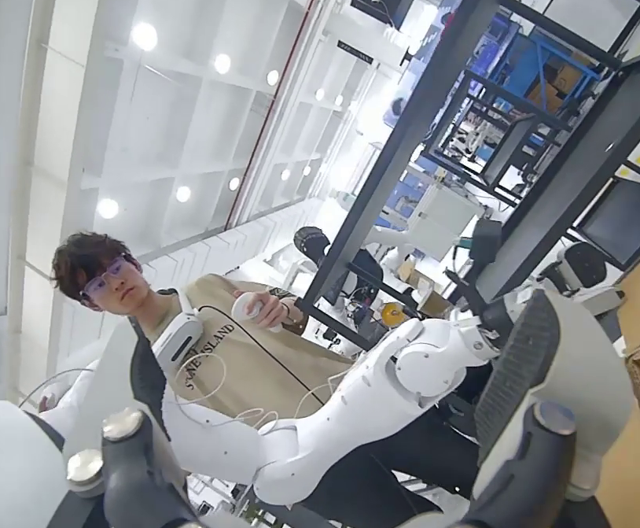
The distance from the camera to the spot at pixel <538, 239> is 24.5 inches.
Going straight from the spot at pixel <403, 479> to the spot at pixel <445, 327> covers 23.9 inches.
The range from the camera to the spot at pixel <541, 348> is 3.2 inches.
The scene depth at the spot at pixel <105, 379> is 3.7 inches.
Of the spot at pixel <416, 111> and the spot at pixel <403, 479>, the one nearer the lens is the spot at pixel <416, 111>.
